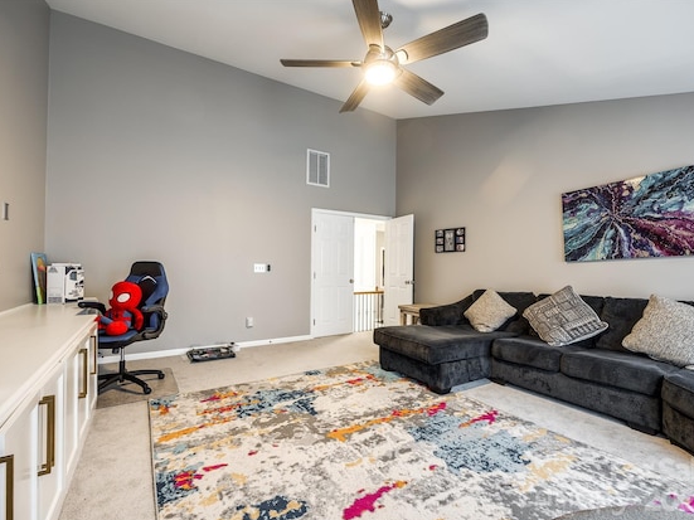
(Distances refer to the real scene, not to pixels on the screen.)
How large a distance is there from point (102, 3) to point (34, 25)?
2.26 ft

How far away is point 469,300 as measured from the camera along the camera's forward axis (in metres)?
4.25

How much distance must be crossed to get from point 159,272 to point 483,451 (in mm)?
3062

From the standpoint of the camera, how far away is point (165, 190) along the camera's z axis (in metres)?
3.97

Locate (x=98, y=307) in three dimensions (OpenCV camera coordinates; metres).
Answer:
(-1.96, 0.38, 2.56)

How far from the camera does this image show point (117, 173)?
12.2 feet

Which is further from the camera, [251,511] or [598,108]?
[598,108]

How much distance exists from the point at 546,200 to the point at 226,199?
397cm

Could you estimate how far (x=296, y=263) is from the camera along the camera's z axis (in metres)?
4.96

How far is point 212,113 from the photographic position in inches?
168

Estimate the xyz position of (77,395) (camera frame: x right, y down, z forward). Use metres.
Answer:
(-1.45, 0.73, 1.74)

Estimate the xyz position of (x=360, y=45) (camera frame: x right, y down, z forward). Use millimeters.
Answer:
(144, -2340, 3669)

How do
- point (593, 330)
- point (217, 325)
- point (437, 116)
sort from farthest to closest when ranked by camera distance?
point (437, 116) → point (217, 325) → point (593, 330)

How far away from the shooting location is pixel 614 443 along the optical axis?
2219mm

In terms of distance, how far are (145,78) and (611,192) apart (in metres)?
5.30

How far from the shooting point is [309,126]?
5060 millimetres

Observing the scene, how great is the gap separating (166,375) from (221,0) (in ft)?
12.0

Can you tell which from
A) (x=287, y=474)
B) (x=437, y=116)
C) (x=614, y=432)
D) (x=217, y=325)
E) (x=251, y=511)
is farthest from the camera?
(x=437, y=116)

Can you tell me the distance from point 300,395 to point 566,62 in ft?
12.6

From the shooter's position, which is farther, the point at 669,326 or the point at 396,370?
the point at 396,370

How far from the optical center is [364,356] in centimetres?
417

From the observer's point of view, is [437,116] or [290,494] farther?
[437,116]

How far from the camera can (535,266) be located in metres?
4.06
